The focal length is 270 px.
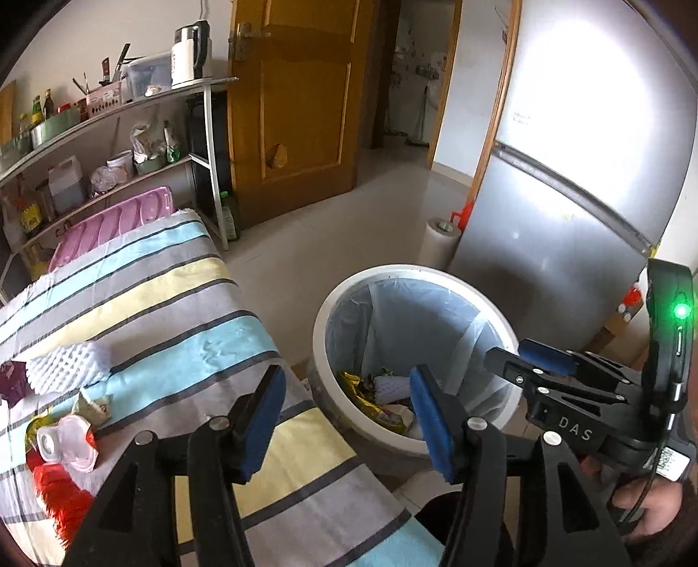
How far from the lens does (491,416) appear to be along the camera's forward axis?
0.731 ft

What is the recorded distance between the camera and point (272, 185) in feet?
3.958

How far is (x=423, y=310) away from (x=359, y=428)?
8.63 inches

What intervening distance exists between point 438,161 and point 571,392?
8.435 feet

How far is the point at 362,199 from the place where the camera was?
1.605 metres

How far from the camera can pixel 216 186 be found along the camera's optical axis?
89.5cm

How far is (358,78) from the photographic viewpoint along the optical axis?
1147mm

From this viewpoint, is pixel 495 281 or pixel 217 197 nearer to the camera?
pixel 495 281

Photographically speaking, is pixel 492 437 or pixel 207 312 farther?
pixel 207 312

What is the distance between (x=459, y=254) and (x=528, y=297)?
23.3 cm

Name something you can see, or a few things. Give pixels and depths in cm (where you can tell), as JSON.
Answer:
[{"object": "floor", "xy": [350, 226], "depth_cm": 134.1}, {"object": "foam net", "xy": [64, 367]}, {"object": "striped table", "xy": [130, 306], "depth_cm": 21.1}]

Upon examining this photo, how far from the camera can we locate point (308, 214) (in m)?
1.384

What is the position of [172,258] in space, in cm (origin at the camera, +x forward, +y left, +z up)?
(26.9, 20.6, 3.2)

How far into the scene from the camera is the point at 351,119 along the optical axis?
1307mm

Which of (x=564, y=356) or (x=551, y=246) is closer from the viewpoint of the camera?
(x=564, y=356)

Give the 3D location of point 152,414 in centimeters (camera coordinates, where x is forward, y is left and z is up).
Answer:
(14.2, 14.3, -9.2)

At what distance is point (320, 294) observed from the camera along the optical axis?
38.35 inches

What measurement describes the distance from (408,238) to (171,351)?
1258 mm
